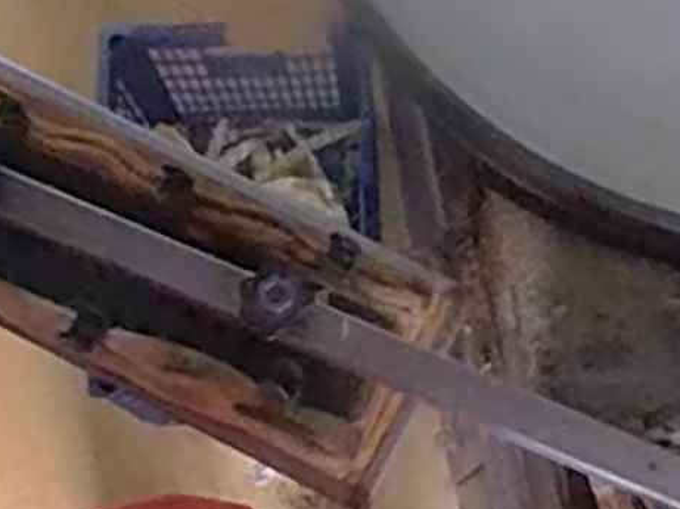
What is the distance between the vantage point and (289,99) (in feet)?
4.352

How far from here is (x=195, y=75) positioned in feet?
4.116

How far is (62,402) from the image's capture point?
1345 mm

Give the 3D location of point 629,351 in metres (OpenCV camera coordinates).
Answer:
(0.193, 0.065, 0.687)

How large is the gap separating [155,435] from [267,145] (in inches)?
15.70

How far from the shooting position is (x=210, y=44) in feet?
3.951

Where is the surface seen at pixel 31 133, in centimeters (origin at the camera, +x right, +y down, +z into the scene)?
(-17.6, -6.9, 60.8)

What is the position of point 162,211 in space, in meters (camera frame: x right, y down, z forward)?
(-0.101, -0.024, 0.603)

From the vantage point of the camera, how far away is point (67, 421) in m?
1.341

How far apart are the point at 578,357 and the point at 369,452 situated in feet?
0.557

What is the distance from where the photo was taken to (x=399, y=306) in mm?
582

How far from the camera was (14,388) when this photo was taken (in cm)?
134.8

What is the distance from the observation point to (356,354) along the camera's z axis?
1.715ft

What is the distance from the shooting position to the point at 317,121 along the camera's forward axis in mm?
1352

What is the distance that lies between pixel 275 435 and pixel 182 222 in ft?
0.434

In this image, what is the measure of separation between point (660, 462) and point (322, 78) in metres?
0.870
